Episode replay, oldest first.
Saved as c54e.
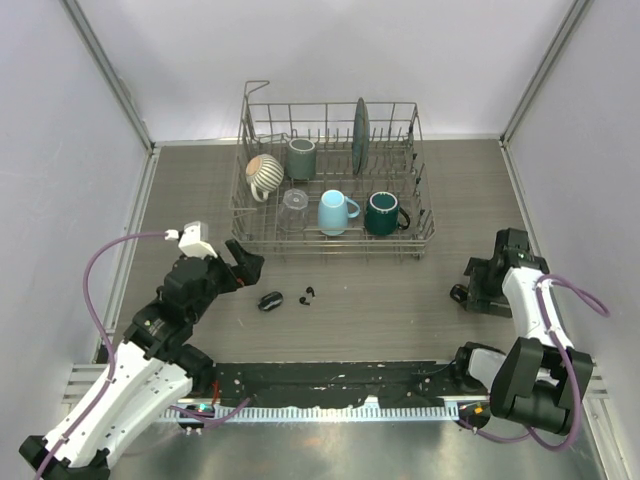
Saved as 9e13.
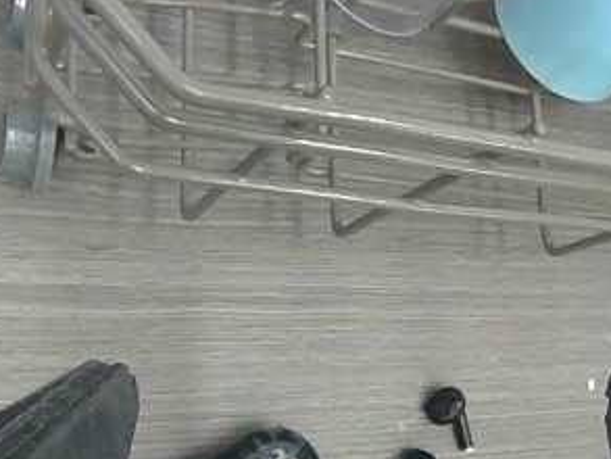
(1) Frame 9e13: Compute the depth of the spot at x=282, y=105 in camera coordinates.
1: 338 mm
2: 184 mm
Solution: 2
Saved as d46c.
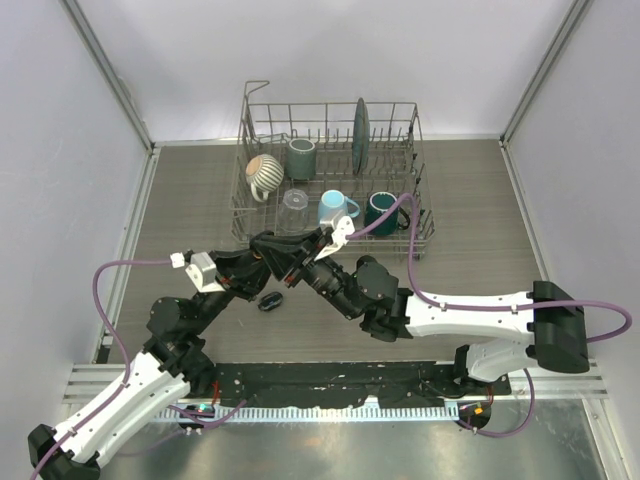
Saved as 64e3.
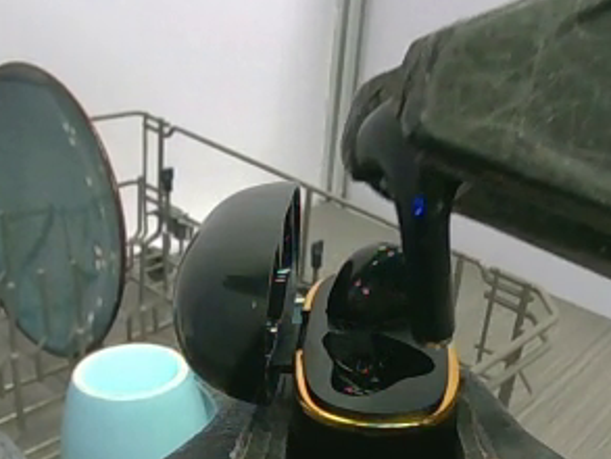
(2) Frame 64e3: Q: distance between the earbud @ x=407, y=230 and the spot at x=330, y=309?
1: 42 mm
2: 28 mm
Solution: 2
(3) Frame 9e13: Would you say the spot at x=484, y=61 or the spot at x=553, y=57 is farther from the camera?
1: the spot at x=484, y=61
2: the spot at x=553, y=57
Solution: 1
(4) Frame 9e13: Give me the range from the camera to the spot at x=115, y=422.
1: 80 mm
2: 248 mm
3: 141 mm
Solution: 3
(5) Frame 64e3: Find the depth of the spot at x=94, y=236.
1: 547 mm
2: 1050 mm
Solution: 1
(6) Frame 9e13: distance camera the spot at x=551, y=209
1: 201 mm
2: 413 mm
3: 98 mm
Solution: 2
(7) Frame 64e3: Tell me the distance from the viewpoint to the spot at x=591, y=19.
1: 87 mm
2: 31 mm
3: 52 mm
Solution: 1
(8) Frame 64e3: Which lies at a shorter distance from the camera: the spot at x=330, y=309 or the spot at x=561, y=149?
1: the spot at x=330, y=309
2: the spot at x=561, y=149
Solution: 2
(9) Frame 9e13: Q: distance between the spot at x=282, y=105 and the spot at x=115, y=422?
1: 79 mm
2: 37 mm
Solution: 1
